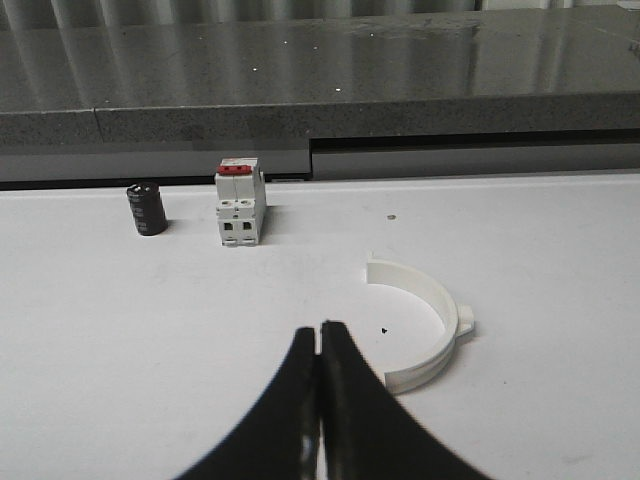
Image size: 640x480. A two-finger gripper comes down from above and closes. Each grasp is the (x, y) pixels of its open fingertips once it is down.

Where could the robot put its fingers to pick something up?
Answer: [[420, 310], [478, 308]]

